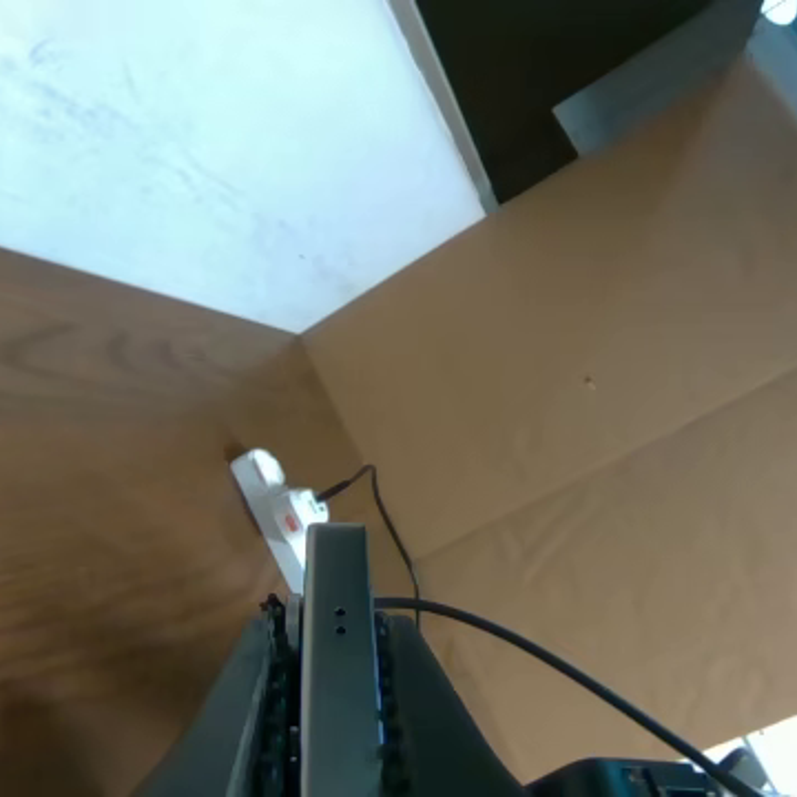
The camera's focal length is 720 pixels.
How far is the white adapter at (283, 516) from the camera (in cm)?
73.1
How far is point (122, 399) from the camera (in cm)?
64.1
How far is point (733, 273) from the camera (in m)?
1.003
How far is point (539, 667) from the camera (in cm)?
104.9
